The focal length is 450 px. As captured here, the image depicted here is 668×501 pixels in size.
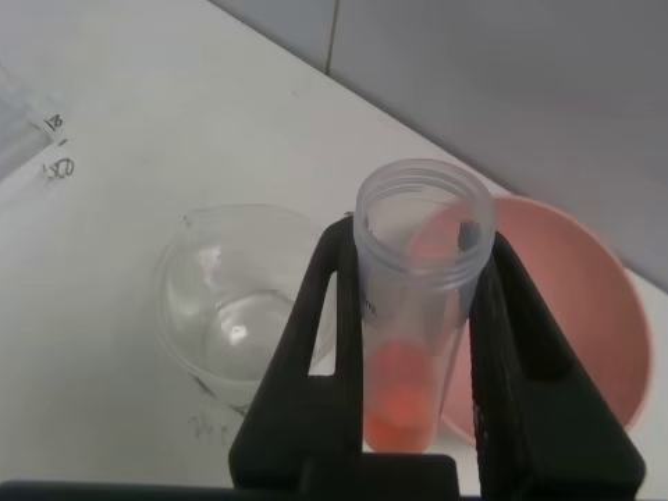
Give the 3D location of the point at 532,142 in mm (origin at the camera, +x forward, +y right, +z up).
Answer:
(313, 143, 77)

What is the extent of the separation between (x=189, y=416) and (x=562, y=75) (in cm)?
29.8

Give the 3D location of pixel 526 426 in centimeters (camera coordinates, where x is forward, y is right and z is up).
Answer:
(6.8, 3.0, -2.8)

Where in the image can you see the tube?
(412, 327)

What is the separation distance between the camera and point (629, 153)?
27.4 centimetres

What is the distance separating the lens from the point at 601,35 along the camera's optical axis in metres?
0.235

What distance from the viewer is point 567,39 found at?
0.814 feet

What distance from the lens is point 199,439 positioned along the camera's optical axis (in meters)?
0.256

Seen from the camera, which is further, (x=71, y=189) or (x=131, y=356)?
(x=71, y=189)

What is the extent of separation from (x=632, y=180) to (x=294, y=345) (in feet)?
0.970

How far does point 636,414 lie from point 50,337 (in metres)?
0.321

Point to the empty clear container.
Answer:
(228,298)

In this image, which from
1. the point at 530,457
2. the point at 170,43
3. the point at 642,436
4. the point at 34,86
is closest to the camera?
the point at 530,457

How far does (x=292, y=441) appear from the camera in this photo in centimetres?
7.0

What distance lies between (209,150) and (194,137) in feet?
0.054

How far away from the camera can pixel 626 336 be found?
24.6 cm

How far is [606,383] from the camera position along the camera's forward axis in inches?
9.55

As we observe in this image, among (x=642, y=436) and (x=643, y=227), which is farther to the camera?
(x=643, y=227)

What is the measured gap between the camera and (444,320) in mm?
110
